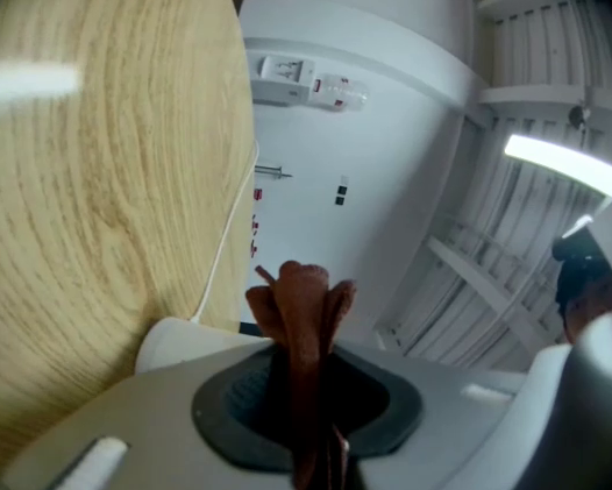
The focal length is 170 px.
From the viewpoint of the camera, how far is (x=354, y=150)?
1589 millimetres

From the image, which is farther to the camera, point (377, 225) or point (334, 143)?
point (377, 225)

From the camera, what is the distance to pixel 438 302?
1.911 metres

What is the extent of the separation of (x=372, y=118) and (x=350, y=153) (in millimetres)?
414

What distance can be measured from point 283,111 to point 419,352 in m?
3.227

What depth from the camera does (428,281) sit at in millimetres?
2156

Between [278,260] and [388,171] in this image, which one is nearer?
[388,171]

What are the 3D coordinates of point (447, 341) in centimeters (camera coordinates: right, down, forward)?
(168.4, 111.6, 159.7)

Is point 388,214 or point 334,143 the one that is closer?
point 334,143

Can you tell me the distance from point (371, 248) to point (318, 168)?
1.118 m

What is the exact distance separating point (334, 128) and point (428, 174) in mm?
1158

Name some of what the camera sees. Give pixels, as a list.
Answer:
- cloth (303, 313)

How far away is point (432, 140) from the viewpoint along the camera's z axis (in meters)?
1.527

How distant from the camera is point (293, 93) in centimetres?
115.5

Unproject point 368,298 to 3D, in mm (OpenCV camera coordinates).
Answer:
(906, 769, 2410)

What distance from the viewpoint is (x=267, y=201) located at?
175.2 cm

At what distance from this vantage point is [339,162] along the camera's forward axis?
1.635 metres

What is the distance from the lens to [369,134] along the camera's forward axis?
152.1 cm
